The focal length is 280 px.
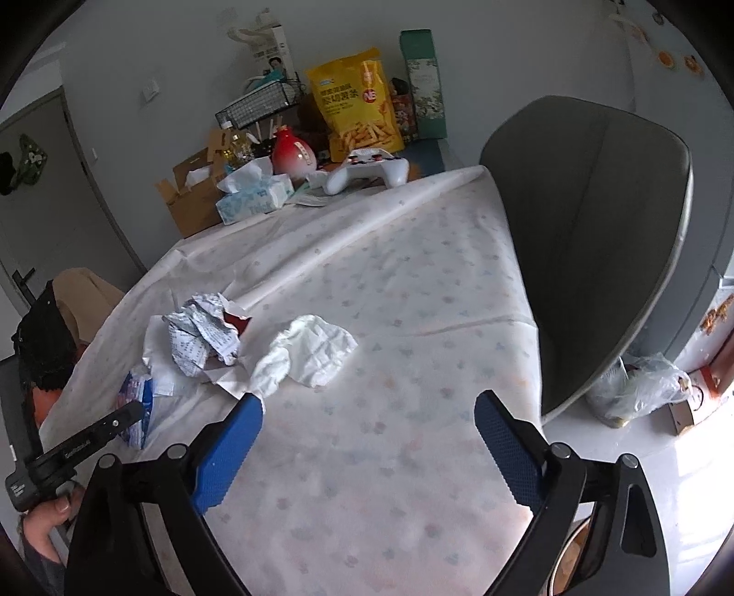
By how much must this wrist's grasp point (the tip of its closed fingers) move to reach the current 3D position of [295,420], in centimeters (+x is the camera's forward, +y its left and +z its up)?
(5.3, 5.1, -3.7)

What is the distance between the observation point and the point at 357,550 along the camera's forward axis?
0.113 meters

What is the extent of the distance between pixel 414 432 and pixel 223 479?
0.382 feet

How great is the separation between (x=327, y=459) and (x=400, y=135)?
722 millimetres

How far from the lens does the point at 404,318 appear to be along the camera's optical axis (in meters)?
0.226

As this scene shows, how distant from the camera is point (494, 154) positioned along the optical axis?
1.578 feet

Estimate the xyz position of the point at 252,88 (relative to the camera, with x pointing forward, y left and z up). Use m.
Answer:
(0.612, 0.357, 0.706)

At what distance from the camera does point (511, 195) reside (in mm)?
487

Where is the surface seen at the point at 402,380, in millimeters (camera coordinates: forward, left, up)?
(187, -24, -45)

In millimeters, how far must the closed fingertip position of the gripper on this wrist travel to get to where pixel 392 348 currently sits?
81

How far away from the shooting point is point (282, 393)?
201 millimetres

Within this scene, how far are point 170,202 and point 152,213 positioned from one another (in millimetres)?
981

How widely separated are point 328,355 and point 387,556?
0.464 ft

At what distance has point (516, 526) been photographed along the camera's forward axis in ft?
0.335

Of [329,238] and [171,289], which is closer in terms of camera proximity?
[329,238]

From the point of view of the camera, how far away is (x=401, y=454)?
15.1cm

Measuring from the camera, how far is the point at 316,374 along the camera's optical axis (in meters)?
0.192

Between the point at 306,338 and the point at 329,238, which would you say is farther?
the point at 329,238

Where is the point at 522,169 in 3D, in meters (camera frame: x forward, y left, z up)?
(0.443, -0.308, 0.286)

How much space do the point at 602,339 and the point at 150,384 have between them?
0.548 meters

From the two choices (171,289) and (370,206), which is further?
(171,289)

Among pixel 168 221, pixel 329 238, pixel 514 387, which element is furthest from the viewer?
pixel 168 221

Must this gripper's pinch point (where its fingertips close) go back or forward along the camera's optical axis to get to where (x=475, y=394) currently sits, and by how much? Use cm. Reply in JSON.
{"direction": "forward", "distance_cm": 3.6}

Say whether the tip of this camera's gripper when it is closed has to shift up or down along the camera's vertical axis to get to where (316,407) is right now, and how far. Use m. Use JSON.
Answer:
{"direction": "down", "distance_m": 0.028}

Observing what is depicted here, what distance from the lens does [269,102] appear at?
612mm

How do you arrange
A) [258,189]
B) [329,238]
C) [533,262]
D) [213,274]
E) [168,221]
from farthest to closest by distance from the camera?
[168,221] → [533,262] → [258,189] → [213,274] → [329,238]

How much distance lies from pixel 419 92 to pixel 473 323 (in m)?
0.732
